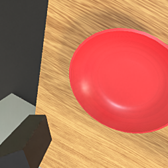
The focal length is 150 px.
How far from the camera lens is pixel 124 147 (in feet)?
1.019

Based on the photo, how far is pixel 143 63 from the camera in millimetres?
196

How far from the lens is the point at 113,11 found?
0.610 feet

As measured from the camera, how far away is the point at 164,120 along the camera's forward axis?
20.0 cm

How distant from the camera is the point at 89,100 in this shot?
257 mm

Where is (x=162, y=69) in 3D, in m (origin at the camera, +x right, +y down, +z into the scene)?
(0.103, -0.019, 0.182)

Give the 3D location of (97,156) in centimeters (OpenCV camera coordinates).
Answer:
(3.7, 18.3, 37.4)

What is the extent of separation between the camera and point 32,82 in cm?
141.8

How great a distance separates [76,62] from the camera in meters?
0.220

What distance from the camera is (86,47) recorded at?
20.1 cm

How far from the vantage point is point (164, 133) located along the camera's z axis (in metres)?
0.243

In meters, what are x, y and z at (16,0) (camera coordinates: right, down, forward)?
(-0.405, -0.523, 1.055)
